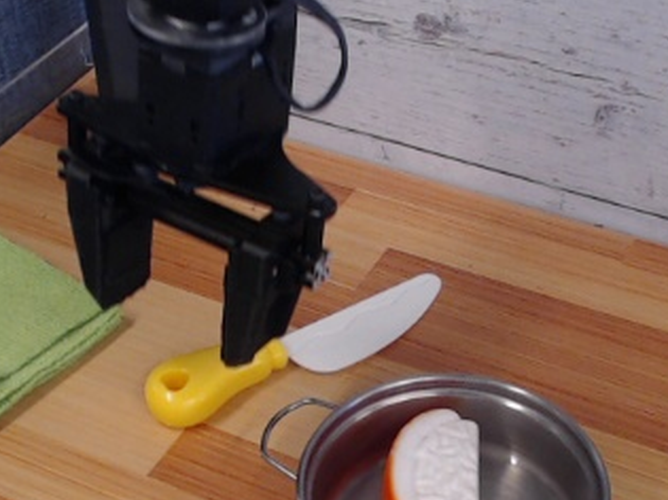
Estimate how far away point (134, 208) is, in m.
0.419
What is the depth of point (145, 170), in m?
0.420
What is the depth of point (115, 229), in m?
0.428
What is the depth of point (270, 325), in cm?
42.6
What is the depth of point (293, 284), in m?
0.418
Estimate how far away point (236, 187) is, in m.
0.385
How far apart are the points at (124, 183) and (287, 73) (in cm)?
6.4
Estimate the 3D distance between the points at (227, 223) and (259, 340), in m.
0.038
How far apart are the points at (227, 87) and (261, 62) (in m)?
0.017
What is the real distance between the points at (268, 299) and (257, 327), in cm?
1.2
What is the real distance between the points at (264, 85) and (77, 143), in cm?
7.0
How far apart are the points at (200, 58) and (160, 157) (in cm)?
3.8
